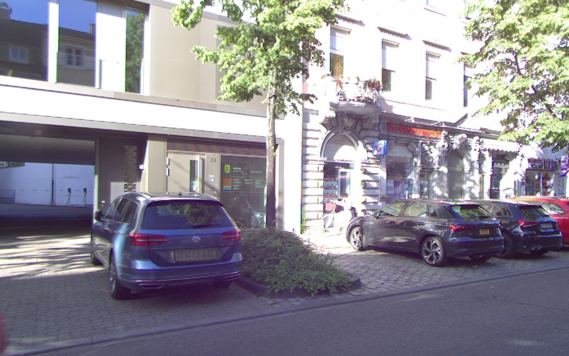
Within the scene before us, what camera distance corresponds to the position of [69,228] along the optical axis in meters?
13.6

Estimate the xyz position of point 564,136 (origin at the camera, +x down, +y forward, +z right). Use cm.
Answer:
(-131, 1324, 926)

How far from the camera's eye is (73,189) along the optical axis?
32508 mm

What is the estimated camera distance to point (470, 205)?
29.4 ft

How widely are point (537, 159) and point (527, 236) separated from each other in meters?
14.6

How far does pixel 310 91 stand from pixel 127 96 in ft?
20.9

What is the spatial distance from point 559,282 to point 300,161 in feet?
28.8

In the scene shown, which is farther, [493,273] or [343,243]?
[343,243]

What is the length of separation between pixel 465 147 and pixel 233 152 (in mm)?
11788

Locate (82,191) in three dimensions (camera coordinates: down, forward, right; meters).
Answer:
(1.01, 31.57, -15.70)

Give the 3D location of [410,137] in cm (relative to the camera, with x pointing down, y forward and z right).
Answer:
(-167, 1722, 541)

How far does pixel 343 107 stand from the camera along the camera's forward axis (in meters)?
14.8

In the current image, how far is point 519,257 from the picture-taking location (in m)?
9.62

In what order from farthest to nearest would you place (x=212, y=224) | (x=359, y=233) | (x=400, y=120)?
1. (x=400, y=120)
2. (x=359, y=233)
3. (x=212, y=224)

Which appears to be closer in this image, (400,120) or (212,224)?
(212,224)

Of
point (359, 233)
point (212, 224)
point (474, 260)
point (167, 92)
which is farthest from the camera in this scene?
point (167, 92)

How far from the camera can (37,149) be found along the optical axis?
1733 centimetres

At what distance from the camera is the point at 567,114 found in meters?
13.3

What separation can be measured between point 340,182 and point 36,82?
1035 cm

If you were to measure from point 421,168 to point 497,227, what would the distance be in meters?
9.61

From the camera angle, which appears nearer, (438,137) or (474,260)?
(474,260)

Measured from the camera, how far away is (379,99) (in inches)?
638

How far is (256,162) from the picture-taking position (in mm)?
34743
